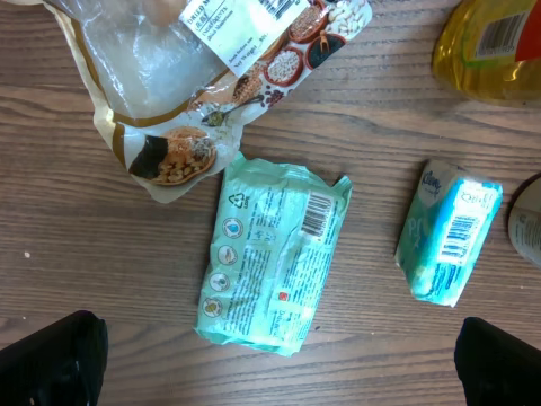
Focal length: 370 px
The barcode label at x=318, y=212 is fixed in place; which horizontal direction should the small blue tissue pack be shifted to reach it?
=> left
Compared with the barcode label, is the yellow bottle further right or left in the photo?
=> right
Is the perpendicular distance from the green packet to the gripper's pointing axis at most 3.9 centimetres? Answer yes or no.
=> yes
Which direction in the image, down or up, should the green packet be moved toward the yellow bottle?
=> up
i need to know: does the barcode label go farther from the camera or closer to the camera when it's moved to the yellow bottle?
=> closer
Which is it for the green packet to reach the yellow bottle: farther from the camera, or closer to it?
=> closer
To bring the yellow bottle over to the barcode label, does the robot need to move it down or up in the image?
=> down
